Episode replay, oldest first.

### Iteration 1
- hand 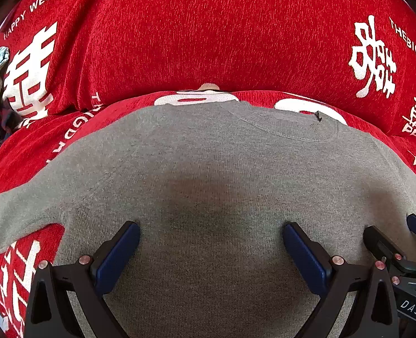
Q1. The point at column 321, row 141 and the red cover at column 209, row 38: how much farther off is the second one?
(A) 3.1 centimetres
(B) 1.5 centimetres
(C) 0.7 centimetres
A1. A

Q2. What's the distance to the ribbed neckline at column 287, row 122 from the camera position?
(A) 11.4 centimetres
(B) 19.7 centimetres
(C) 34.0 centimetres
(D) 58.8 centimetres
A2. B

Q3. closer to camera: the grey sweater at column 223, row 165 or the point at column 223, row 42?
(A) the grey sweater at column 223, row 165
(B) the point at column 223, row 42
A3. A


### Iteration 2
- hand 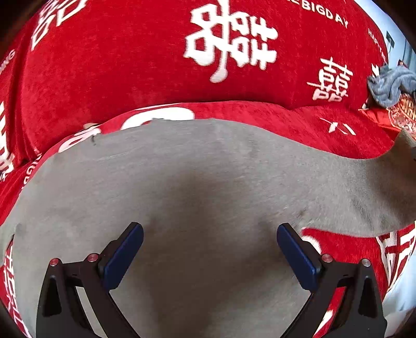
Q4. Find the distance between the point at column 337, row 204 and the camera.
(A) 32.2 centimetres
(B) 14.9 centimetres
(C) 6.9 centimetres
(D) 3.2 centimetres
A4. B

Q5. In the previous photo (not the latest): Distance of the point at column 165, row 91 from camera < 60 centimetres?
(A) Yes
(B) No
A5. A

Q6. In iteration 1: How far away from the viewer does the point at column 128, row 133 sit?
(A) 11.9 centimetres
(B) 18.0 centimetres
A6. B

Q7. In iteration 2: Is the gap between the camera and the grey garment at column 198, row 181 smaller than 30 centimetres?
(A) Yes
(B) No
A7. A

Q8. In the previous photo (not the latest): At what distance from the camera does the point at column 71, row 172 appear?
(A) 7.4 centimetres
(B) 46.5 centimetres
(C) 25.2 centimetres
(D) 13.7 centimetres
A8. D

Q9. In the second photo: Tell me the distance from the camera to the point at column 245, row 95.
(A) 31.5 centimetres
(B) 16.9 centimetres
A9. A

